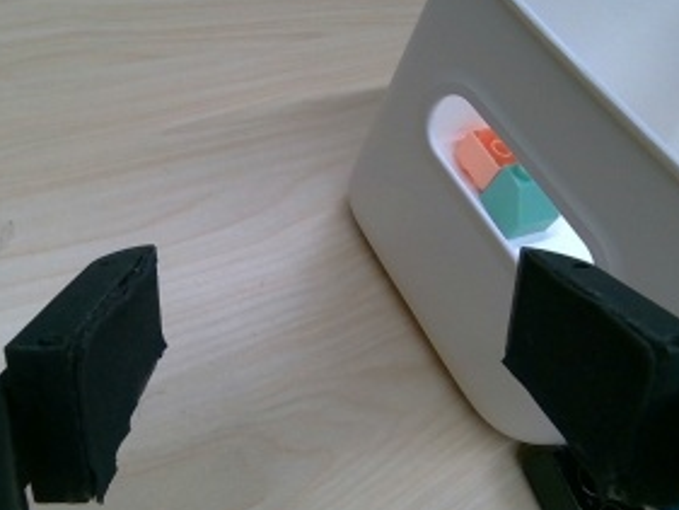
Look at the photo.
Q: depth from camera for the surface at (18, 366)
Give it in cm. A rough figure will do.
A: Roughly 6 cm.
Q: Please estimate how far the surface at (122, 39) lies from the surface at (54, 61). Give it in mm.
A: Roughly 45 mm.
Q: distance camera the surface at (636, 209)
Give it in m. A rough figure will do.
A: Roughly 0.15 m.
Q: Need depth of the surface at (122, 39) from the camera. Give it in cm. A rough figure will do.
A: Roughly 31 cm.
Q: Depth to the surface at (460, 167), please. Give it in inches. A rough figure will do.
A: Roughly 13 in.
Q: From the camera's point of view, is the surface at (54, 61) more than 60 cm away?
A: No.
